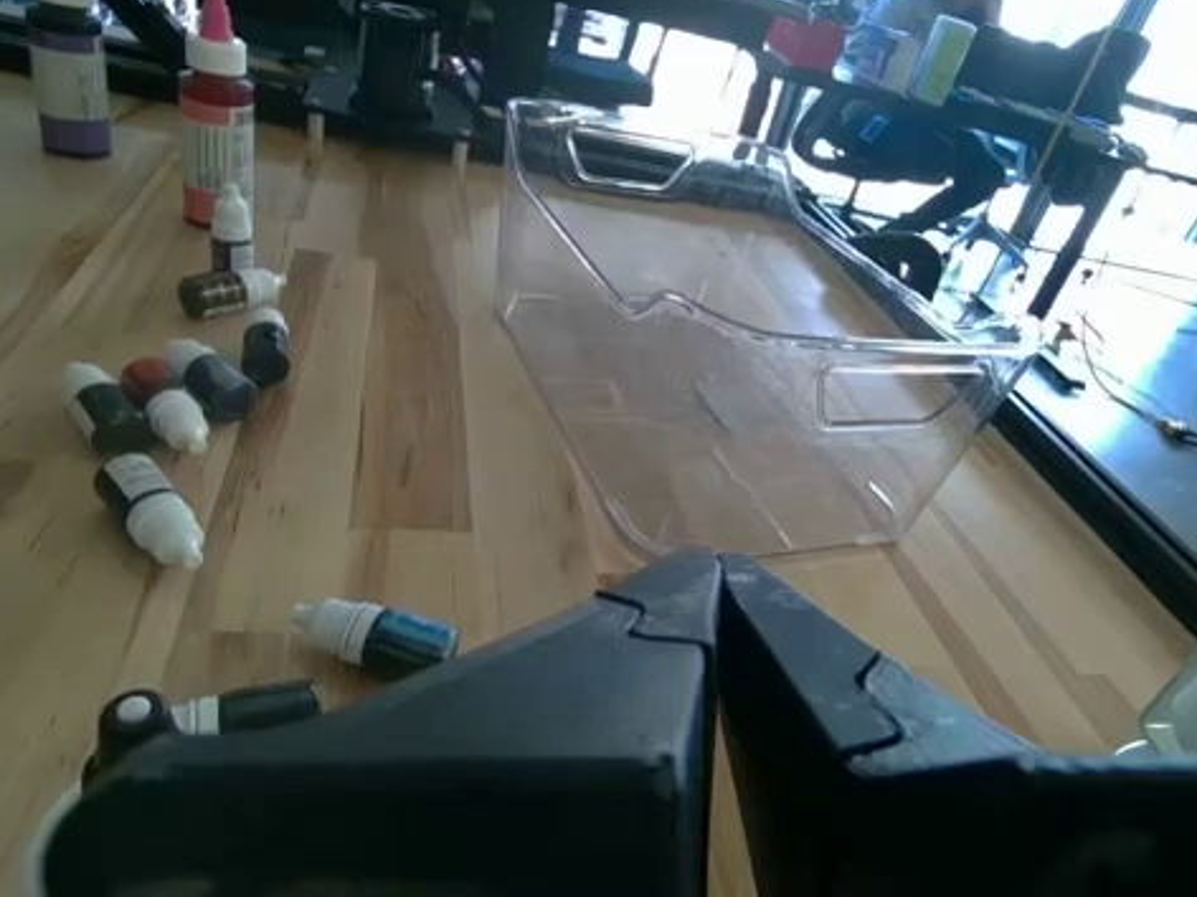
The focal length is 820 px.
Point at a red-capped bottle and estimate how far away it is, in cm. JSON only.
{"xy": [214, 84], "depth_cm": 41.2}
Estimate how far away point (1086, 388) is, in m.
2.833
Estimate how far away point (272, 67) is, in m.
0.671
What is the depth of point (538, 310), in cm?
42.0
